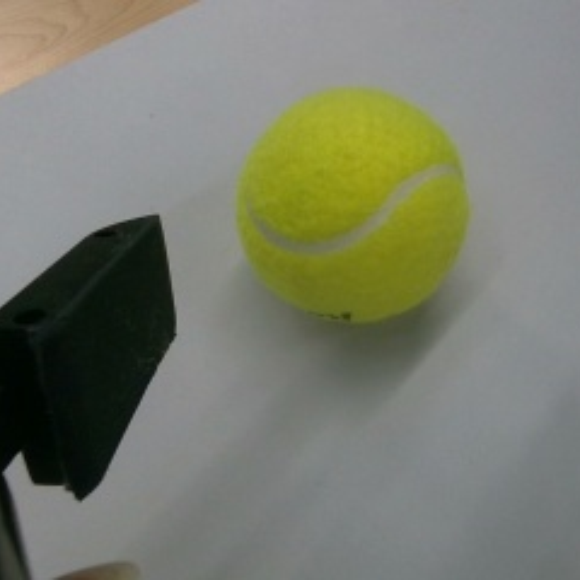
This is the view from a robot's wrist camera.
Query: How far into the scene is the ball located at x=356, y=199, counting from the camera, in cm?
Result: 12.2 cm
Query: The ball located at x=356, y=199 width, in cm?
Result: 6.0 cm
